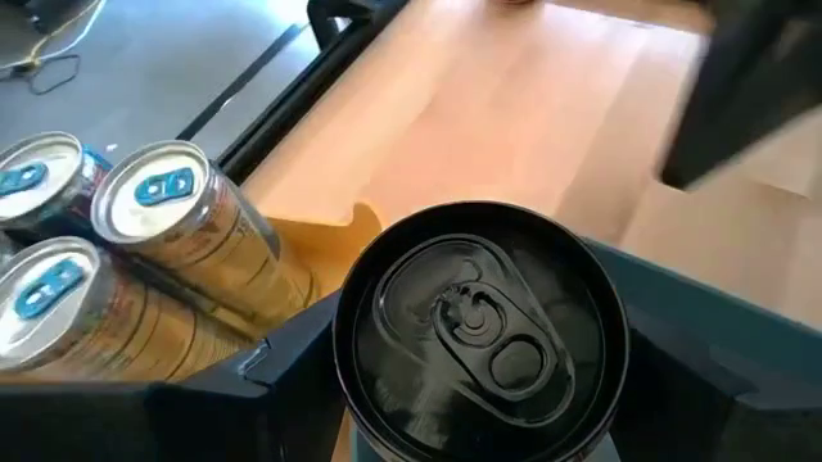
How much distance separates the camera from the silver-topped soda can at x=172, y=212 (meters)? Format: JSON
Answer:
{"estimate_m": 0.167}
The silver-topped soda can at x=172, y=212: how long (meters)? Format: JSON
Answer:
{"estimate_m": 0.127}
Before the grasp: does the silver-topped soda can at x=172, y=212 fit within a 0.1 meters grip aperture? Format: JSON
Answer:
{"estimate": true}
